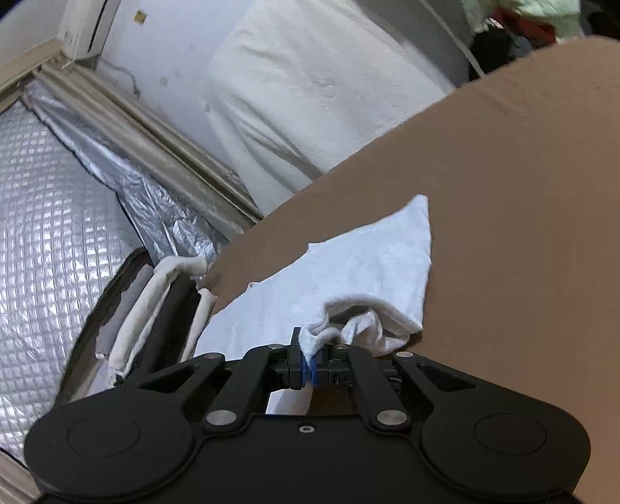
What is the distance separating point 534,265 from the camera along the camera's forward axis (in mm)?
158

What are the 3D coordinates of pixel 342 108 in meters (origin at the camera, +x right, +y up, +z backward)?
(0.108, 0.466, -0.722)

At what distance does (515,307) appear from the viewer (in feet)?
0.509

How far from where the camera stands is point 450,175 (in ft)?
0.990

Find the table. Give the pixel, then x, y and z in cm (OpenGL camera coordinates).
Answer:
(522,193), at (19.5, 7.2, -19.8)

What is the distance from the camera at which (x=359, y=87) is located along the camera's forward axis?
671mm

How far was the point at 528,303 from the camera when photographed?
0.487ft

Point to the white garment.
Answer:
(348,271)

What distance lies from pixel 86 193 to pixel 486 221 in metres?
1.450

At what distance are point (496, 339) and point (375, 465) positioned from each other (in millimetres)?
155

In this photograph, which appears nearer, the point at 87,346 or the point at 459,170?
the point at 459,170

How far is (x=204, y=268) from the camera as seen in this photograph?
0.762 m

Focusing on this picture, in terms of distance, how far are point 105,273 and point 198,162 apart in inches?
27.03

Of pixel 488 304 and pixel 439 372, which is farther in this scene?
pixel 488 304

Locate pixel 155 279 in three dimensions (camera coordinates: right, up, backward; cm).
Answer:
(-36.6, -1.3, -65.4)

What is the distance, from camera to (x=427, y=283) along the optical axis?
0.767ft

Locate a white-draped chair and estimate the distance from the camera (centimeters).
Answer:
(310,85), 70.8 centimeters

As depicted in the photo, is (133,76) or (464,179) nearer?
(464,179)

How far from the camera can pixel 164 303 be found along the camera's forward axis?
666mm

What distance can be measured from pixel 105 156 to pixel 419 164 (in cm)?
138.5
